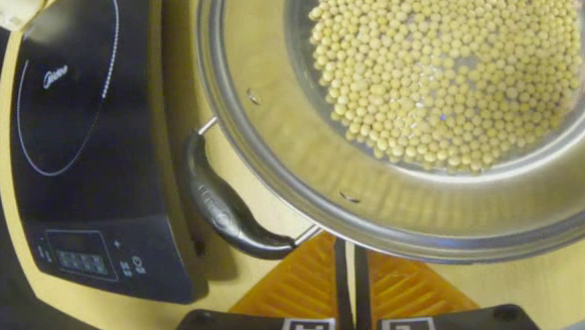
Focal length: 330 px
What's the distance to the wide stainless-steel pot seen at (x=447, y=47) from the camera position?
17.7 cm
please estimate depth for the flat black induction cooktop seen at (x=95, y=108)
21.6 cm
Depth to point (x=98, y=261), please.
21.0 cm
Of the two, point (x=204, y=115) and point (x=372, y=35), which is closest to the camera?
point (x=372, y=35)
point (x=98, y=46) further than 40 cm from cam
nope
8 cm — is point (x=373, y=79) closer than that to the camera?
nope
